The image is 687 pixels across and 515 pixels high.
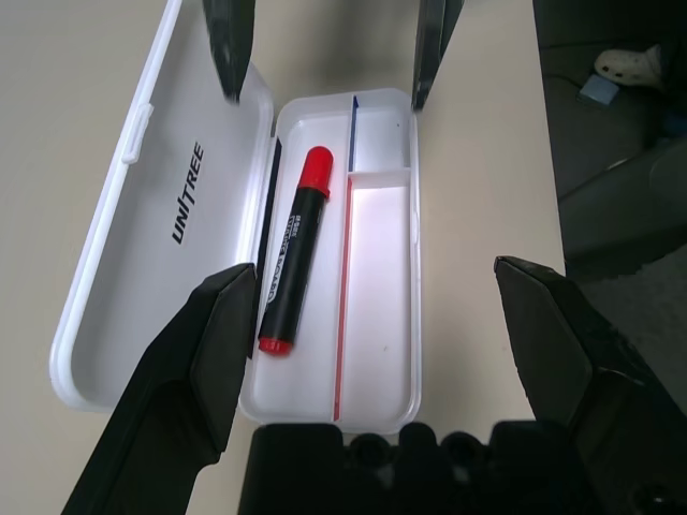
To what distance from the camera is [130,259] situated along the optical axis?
156 mm

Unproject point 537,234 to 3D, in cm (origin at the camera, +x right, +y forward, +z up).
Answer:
(9.9, 21.6, 1.2)

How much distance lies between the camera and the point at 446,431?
18.5 centimetres

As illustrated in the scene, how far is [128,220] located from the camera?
0.511 feet

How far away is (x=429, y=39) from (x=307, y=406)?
16.4 centimetres

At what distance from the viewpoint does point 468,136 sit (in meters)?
0.249

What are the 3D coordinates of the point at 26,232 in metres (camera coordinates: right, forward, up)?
(-0.212, 0.279, 0.017)

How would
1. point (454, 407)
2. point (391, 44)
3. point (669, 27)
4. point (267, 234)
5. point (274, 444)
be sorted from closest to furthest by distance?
point (274, 444) < point (454, 407) < point (267, 234) < point (391, 44) < point (669, 27)

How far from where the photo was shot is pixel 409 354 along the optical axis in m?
0.201

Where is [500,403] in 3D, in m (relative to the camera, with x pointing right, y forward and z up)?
(0.070, 0.186, -0.065)

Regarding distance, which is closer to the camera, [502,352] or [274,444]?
[274,444]

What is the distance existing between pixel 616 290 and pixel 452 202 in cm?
83.1

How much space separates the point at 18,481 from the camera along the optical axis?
210 millimetres

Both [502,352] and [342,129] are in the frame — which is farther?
[342,129]

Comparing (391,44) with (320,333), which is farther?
(391,44)

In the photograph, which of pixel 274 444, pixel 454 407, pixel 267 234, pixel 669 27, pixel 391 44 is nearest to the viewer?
pixel 274 444

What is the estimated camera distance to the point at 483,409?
0.612 ft

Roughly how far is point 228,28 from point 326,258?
0.117m

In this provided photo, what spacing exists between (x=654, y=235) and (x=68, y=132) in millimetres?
477

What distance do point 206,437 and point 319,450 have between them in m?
0.035

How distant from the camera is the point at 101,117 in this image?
1.029 feet

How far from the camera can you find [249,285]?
0.386 feet

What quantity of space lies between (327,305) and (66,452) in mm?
153
